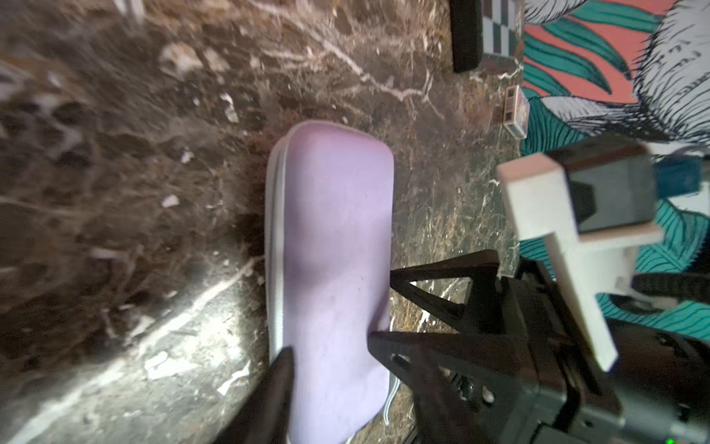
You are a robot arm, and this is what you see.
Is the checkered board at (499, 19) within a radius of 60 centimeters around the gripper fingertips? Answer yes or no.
Yes

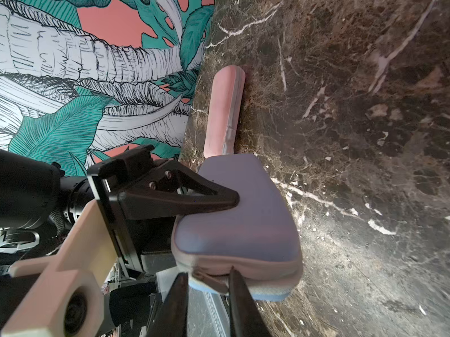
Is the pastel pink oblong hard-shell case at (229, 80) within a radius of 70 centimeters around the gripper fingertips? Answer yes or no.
Yes

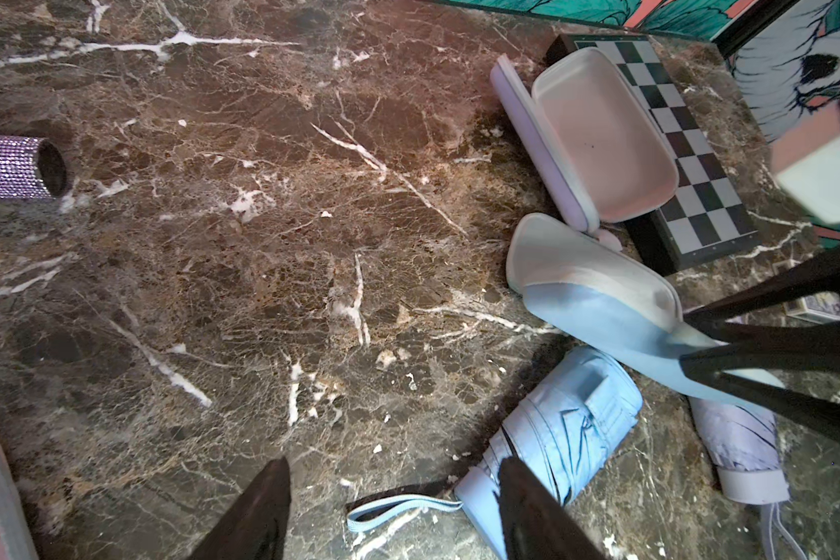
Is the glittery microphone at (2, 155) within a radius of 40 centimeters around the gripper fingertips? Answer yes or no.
Yes

